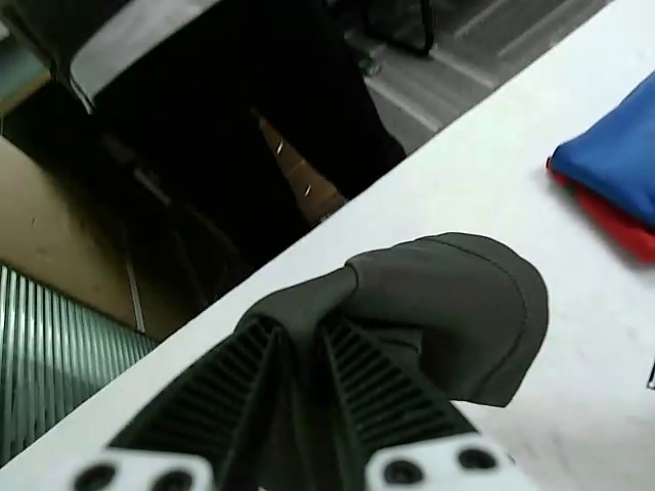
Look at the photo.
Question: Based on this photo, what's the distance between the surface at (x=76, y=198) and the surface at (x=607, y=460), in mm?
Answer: roughly 1552 millimetres

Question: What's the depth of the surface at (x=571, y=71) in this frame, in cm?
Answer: The camera is 49.2 centimetres from the surface at (x=571, y=71).

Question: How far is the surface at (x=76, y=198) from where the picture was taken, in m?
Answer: That's 1.474 metres.

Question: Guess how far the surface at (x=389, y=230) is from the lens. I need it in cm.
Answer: Somewhere near 48.3 centimetres.

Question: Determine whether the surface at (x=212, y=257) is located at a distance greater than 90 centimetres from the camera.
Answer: yes

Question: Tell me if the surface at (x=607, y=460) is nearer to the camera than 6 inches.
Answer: no

